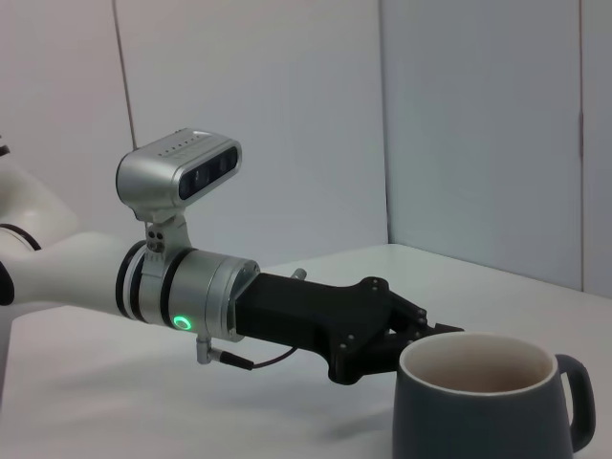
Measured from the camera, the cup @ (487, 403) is 26.8 cm away.
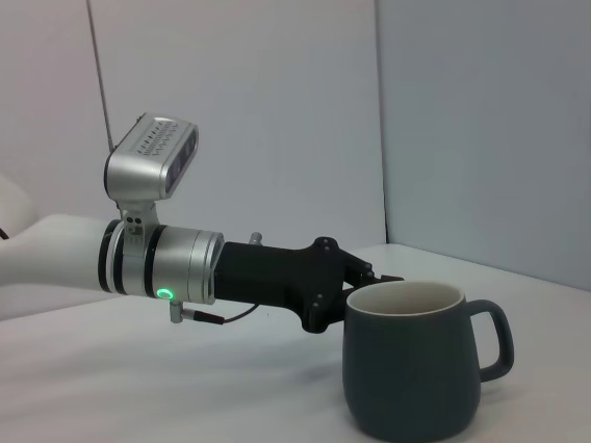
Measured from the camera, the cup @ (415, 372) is 39.5 cm away.
